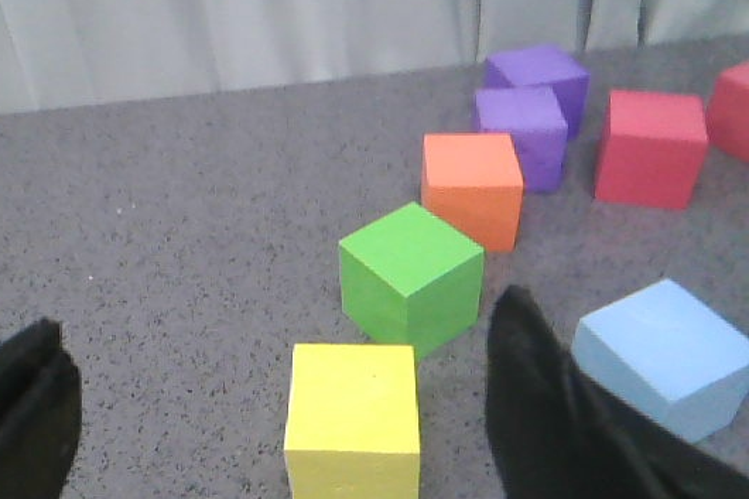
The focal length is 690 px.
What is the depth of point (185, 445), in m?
0.385
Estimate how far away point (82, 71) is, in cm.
68.0
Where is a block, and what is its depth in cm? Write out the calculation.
Pixel: (471, 168)
Edges: (421, 192), (522, 192)
Span in pixels = 522 − 421 = 101 px
Actual span ≈ 6.3 cm
Distance from the camera = focal length × actual span ÷ span in pixels = 690 × 6.3 ÷ 101 = 43.0 cm
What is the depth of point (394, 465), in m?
0.308
